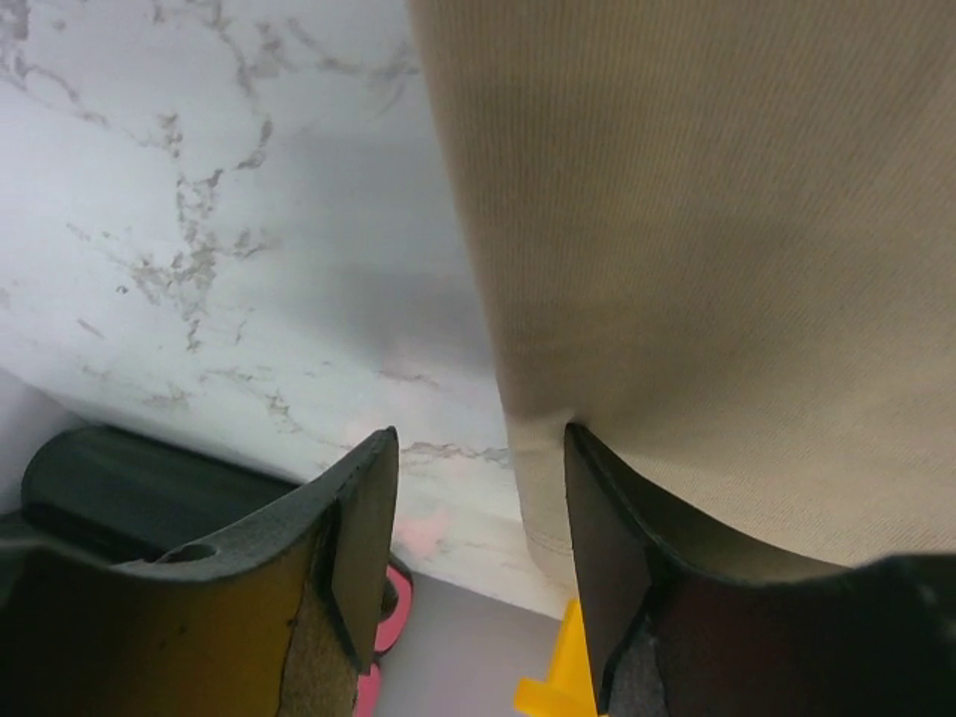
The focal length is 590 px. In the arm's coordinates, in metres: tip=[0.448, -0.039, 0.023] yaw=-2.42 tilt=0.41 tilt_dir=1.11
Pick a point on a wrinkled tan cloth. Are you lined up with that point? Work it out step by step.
Wrinkled tan cloth: at (705, 190)
Where the gripper would land: (493, 402)
Gap right in the picture ~ 0.030 m
Gap up in the picture ~ 0.081 m
Picture right, in the arm's axes = (cos(yaw), sin(yaw)) = (cos(-2.42), sin(-2.42)) = (-0.751, -0.661)
Picture up, in the arm's axes = (-sin(yaw), cos(yaw)) = (0.661, -0.751)
Move = gap right * picture right + gap up * picture up = 0.030 * (-0.751, -0.661) + 0.081 * (0.661, -0.751) = (0.031, -0.081) m
Goal = tip + move = (0.448, -0.039) + (0.031, -0.081) = (0.479, -0.120) m
Length of the move = sqrt(0.031**2 + (-0.081)**2) = 0.087 m
Lined up (within 0.02 m)? 0.087 >= 0.02, so no
